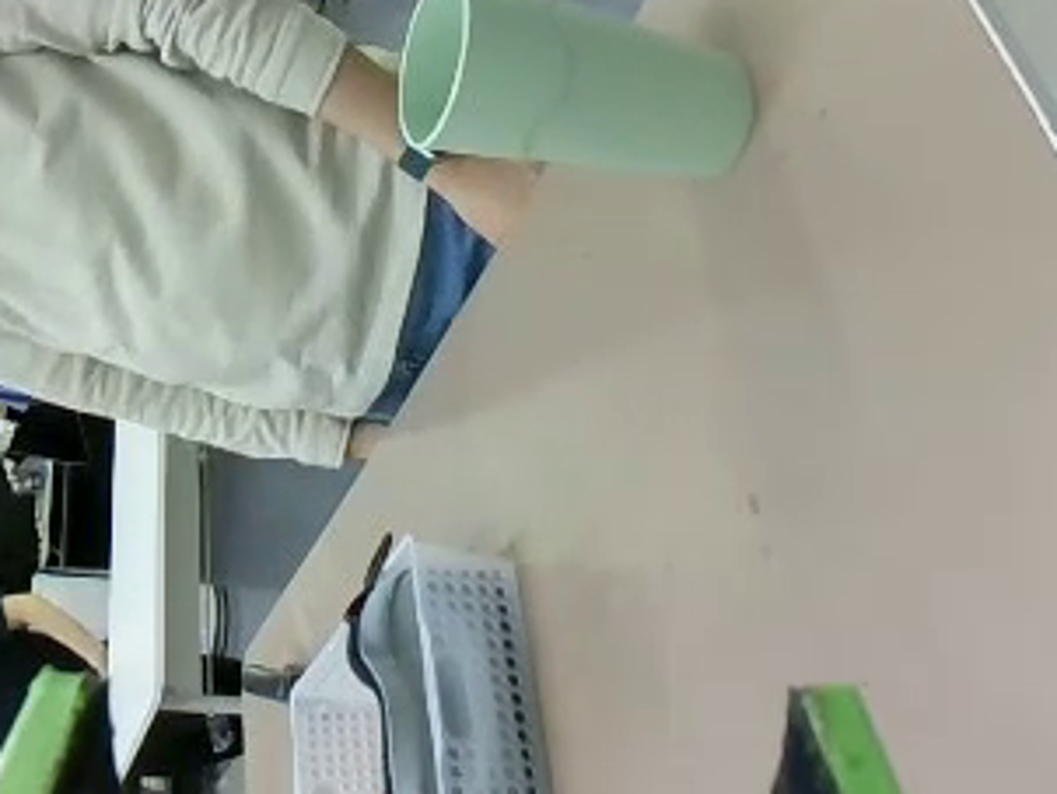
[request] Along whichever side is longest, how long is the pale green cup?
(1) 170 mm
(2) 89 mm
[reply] (1) 170 mm
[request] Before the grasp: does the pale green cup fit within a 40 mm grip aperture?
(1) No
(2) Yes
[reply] (1) No
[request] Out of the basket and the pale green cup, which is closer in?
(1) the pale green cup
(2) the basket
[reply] (1) the pale green cup
